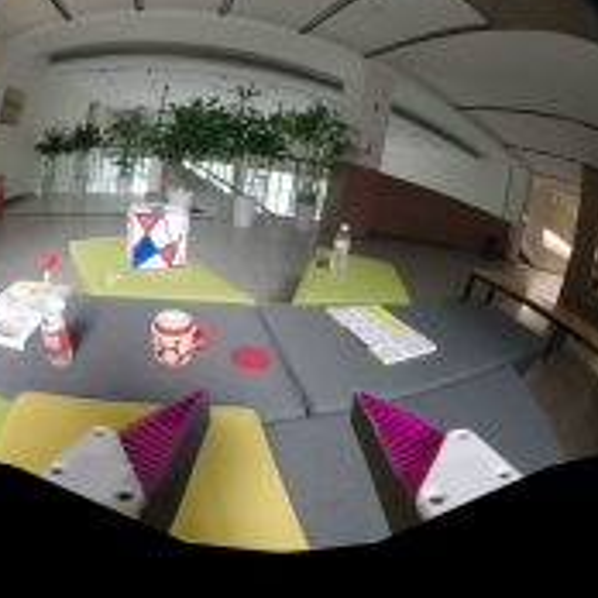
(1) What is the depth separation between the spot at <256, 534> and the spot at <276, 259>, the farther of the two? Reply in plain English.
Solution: by 261.4 cm
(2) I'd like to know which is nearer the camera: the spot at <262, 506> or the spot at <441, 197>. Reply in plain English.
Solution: the spot at <262, 506>
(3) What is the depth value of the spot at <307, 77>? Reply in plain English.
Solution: I'd estimate 496.1 cm.
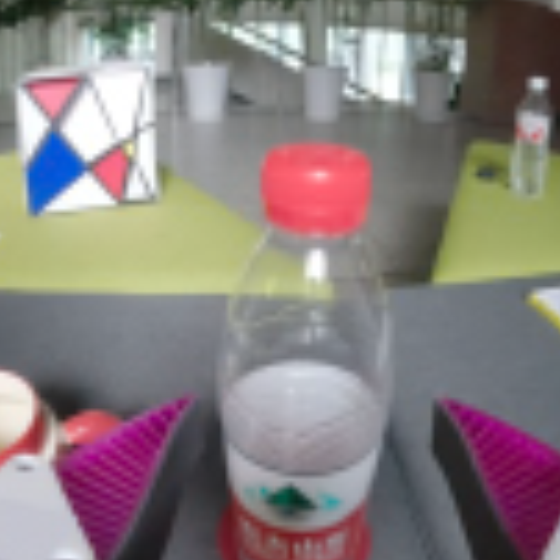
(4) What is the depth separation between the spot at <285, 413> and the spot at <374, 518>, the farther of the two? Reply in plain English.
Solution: by 12.8 cm
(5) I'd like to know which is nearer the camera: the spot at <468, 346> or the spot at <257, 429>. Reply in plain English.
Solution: the spot at <257, 429>
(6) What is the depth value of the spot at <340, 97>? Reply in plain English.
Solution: I'd estimate 348.3 cm.
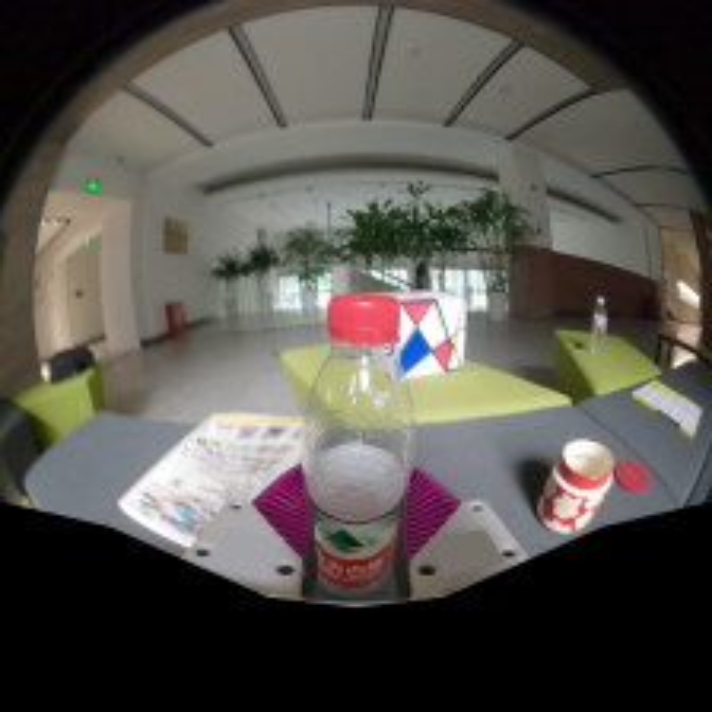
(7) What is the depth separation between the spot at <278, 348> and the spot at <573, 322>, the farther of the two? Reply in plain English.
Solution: by 59.8 cm
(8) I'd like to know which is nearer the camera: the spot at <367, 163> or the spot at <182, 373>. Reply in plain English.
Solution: the spot at <182, 373>
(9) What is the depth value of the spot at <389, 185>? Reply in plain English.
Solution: I'd estimate 581.7 cm.
